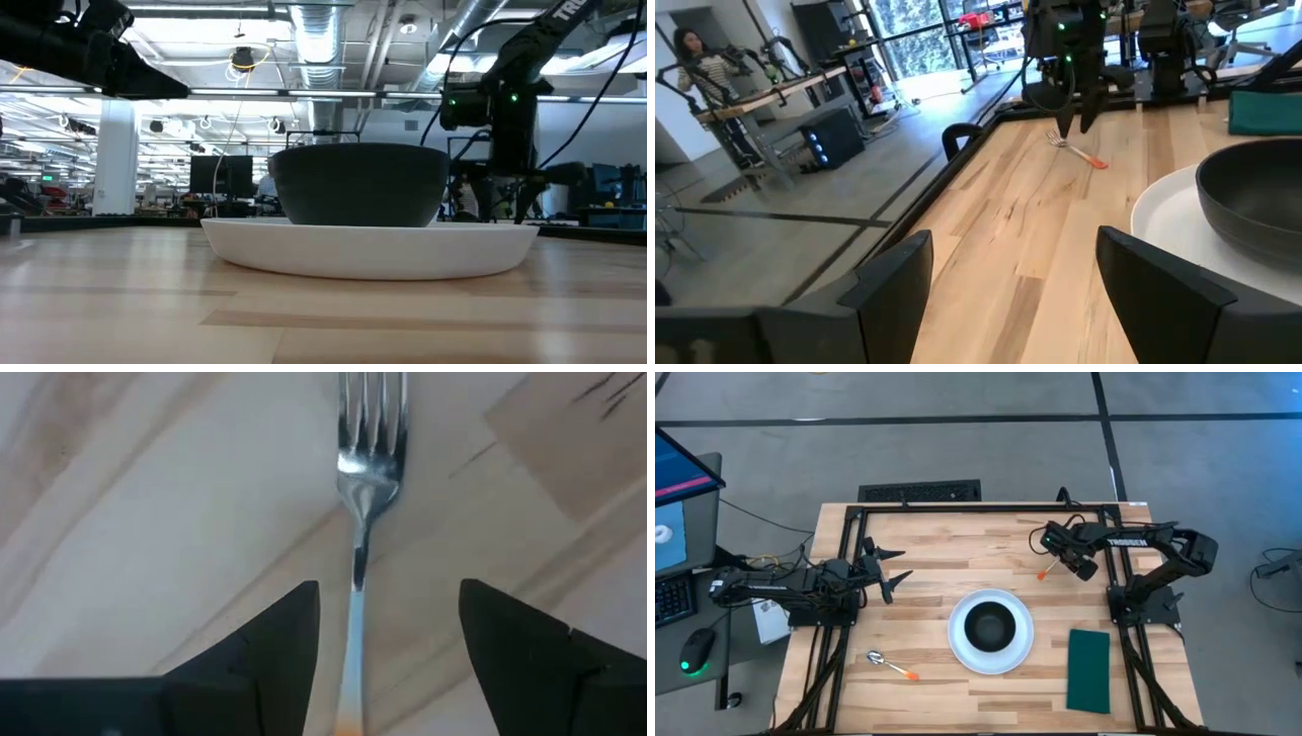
Query: Find the offset of the metal fork located at <365, 490> from the fingertip point, expressed in the gripper frame. In cm, please.
Result: Left by 0.6 cm / up by 2.1 cm / forward by 3.1 cm
